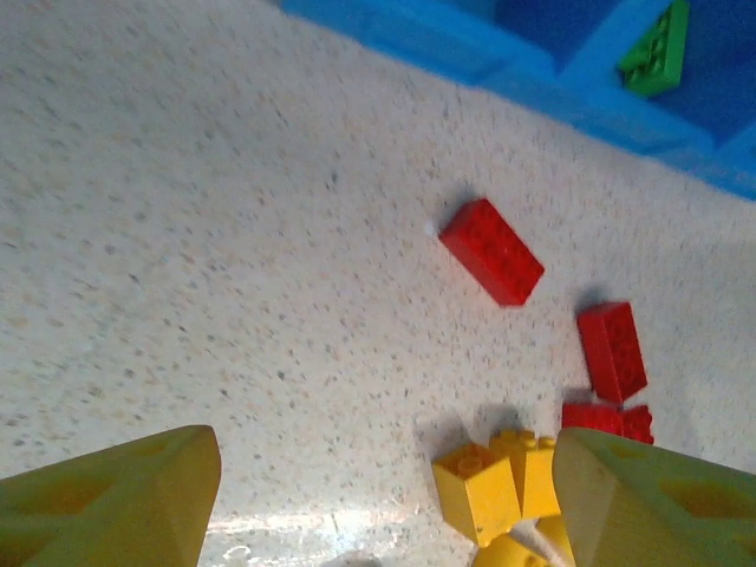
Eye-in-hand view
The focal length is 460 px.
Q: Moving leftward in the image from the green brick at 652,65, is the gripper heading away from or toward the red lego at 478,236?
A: Toward.
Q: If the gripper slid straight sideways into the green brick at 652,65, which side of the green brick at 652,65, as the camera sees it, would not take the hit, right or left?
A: Right.
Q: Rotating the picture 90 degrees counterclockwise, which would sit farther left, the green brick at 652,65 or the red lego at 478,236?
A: The green brick.
